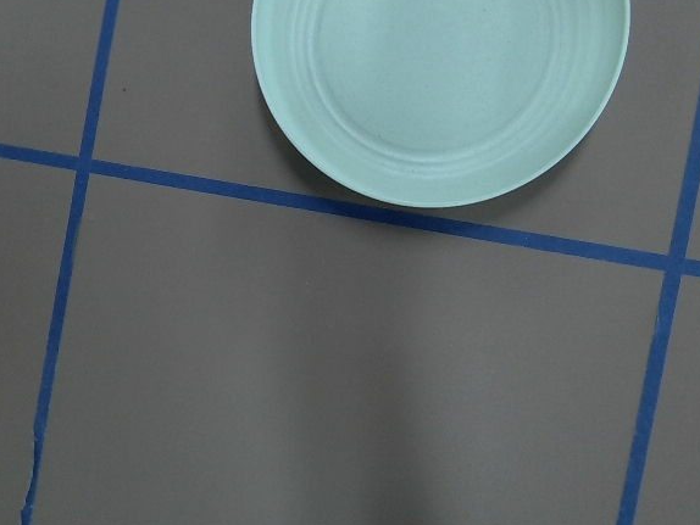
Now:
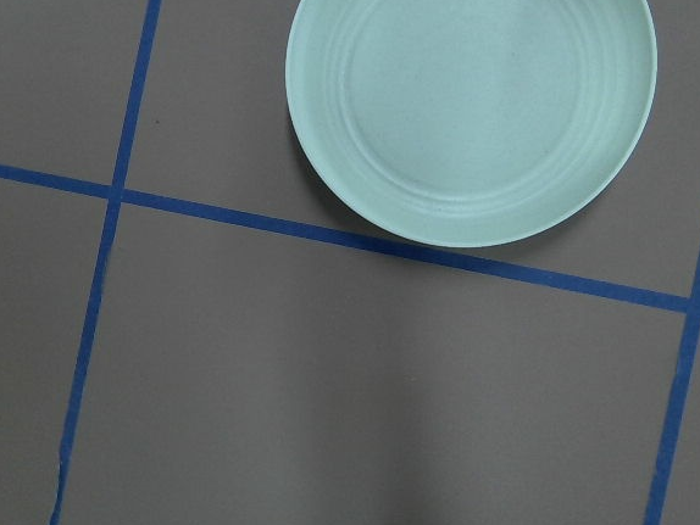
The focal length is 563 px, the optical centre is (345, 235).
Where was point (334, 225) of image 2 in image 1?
[305, 191]
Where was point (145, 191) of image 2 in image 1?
[114, 162]
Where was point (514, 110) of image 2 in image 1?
[487, 67]
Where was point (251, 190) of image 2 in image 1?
[222, 157]
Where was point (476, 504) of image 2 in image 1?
[456, 470]
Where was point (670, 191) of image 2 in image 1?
[646, 147]
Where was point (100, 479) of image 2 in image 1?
[76, 456]
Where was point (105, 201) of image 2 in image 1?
[73, 173]
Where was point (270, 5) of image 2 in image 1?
out of view
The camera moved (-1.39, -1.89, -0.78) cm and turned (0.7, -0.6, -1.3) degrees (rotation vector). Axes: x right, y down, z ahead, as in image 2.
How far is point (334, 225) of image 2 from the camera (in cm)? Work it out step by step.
Match in image 1: (305, 191)
Lens distortion: small
Corrected for the turn = (305, 191) rotated by (-0.7, 0.6, 1.3) degrees = (312, 197)
Disparity in y = 197 - 225 = -28 px
Pixels from centre = 197 - 235 = -38 px
Depth = (focal length * move down - pixels from centre * move ahead) / disparity = (563 * (-1.89) - (-38) * (-0.78)) / (-28) = (-1064.07 - 29.64) / (-28) = -1093.71 / (-28) = 39.1 cm
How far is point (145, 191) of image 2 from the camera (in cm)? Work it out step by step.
Match in image 1: (114, 162)
Lens distortion: small
Corrected for the turn = (114, 162) rotated by (-0.7, 0.6, 1.3) degrees = (123, 164)
Disparity in y = 164 - 191 = -27 px
Pixels from centre = 164 - 235 = -71 px
Depth = (focal length * move down - pixels from centre * move ahead) / disparity = (563 * (-1.89) - (-71) * (-0.78)) / (-27) = (-1064.07 - 55.38) / (-27) = -1119.45 / (-27) = 41.5 cm
